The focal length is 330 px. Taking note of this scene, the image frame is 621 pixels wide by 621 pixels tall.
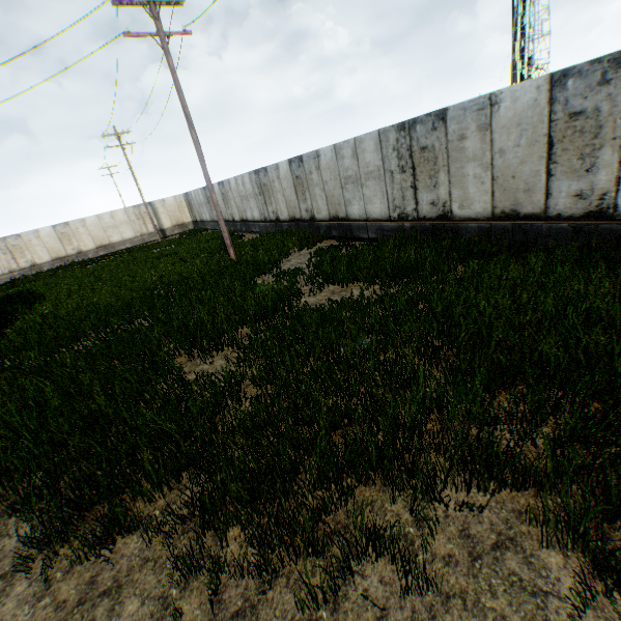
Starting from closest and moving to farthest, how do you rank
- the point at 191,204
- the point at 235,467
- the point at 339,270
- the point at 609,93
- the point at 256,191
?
1. the point at 235,467
2. the point at 609,93
3. the point at 339,270
4. the point at 256,191
5. the point at 191,204

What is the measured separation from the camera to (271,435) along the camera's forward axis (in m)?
4.33

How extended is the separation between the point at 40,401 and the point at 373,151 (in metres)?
11.3

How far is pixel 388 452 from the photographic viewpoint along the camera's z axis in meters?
3.61

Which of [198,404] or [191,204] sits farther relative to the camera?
[191,204]

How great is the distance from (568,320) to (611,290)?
1.00 metres

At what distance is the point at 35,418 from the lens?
540 cm

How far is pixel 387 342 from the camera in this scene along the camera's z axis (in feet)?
19.6

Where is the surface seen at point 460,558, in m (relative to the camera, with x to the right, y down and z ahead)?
(1.25, 2.05, 2.77)

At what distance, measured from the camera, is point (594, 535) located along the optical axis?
2642 millimetres

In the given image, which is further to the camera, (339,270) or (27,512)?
(339,270)

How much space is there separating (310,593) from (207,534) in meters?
1.37

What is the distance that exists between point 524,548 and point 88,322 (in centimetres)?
1119

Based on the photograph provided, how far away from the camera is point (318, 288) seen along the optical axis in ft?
30.2

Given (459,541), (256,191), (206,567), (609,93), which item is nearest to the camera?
(459,541)

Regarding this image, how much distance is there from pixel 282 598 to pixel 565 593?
2143 mm

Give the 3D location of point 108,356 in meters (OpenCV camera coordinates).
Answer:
(-4.79, 1.08, 7.79)

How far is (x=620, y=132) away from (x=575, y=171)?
0.89 meters

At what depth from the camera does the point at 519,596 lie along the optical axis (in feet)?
8.10

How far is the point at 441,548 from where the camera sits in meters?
2.86

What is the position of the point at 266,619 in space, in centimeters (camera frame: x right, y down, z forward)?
(-35, 249, 267)

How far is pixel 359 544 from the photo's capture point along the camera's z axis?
9.41 ft

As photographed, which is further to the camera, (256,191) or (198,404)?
(256,191)
